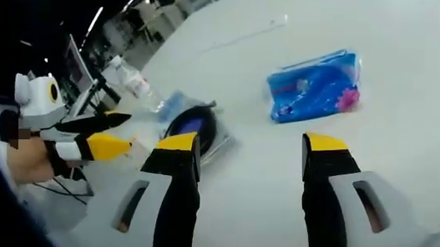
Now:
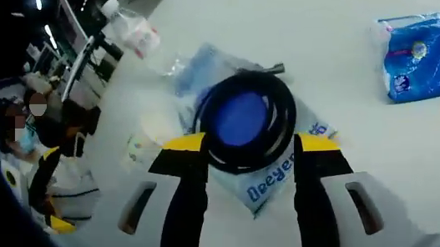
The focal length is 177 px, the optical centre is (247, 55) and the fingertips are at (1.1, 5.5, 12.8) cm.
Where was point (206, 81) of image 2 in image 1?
[175, 114]
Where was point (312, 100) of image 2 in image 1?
[229, 123]
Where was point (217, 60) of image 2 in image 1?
[183, 100]
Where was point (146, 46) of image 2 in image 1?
[139, 90]
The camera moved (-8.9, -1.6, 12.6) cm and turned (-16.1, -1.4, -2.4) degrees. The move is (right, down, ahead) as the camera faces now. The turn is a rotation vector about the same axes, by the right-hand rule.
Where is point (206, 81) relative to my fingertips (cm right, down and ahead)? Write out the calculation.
Same point in image 1: (175, 114)
Lens distortion: too large to triangulate
Estimated depth ~ 23.5 cm
Right of the camera = (x - centre x) * depth / focal length = (206 - 247) * 23.5 / 177 = -5.4 cm
Down from the camera = (y - centre y) * depth / focal length = (81 - 55) * 23.5 / 177 = 3.5 cm
From the fingertips = (right, down, depth) - fingertips = (-5.4, 3.5, 23.5) - (1.1, 5.5, 12.8) = (-6.5, -2.0, 10.7) cm
Would closing now pinch that exact spot? no
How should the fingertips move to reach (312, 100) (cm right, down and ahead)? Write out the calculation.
Same point in image 1: (229, 123)
Lens distortion: too large to triangulate
Estimated depth ~ 16.5 cm
Right of the camera ~ 6.6 cm
Down from the camera ~ 4.5 cm
From the fingertips = (right, down, depth) - fingertips = (6.6, 4.5, 16.5) - (1.1, 5.5, 12.8) = (5.5, -1.0, 3.7) cm
Would closing now pinch that exact spot? no
